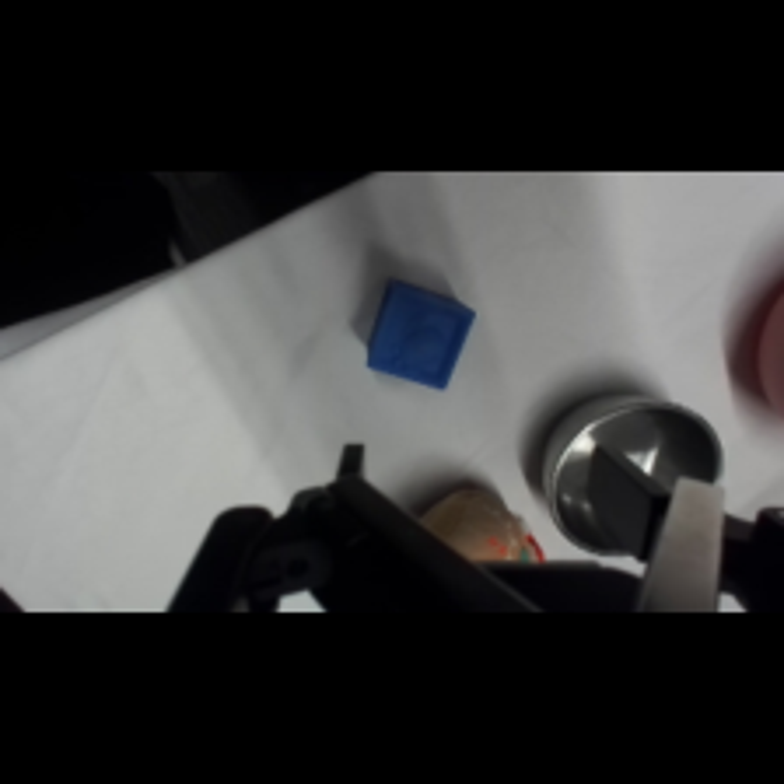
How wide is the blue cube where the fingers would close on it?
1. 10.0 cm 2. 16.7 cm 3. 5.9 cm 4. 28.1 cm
3. 5.9 cm
